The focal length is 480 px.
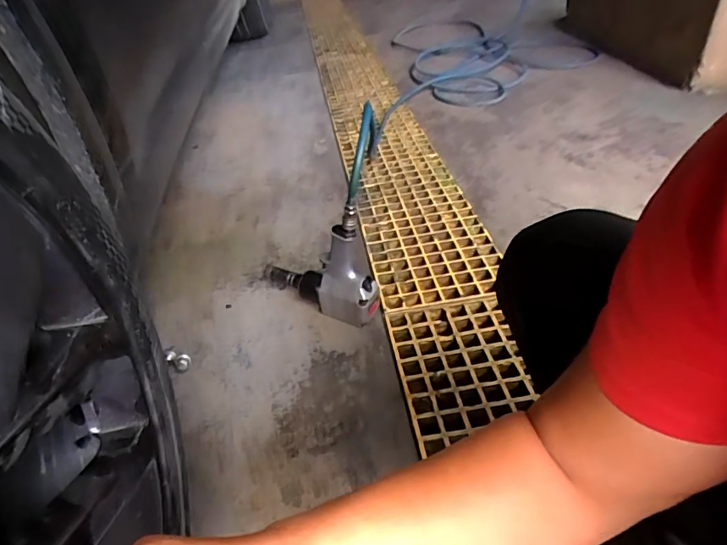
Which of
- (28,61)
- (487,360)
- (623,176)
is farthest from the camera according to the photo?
(623,176)

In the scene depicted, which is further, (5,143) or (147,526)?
(147,526)

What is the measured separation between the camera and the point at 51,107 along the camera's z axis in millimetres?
441

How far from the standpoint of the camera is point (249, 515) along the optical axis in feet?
2.178

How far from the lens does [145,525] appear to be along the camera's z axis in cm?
42.5

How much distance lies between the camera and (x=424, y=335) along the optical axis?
0.911 m

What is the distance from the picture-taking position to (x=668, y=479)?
295 mm

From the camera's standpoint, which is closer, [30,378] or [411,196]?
[30,378]

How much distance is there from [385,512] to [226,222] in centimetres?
107.7

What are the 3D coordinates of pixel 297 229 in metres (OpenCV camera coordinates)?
(-0.170, -0.109, 1.211)

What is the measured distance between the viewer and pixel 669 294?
0.799 ft

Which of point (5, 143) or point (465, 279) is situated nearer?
point (5, 143)

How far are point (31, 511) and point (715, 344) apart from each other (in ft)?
1.744

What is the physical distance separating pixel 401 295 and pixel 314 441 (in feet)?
1.202

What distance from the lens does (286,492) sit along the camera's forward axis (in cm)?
68.2

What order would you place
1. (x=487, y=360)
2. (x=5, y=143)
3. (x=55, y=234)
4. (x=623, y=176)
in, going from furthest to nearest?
(x=623, y=176)
(x=487, y=360)
(x=55, y=234)
(x=5, y=143)

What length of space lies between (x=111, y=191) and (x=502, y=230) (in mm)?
856

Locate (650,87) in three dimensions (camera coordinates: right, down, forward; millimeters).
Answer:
(956, -620, 1665)

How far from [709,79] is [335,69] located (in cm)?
145.5

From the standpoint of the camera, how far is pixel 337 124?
70.31 inches

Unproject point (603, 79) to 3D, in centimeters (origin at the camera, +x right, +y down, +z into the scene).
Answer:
(89.2, -71.9, 184.3)

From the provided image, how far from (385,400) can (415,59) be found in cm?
198.0

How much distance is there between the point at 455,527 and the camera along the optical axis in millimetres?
306
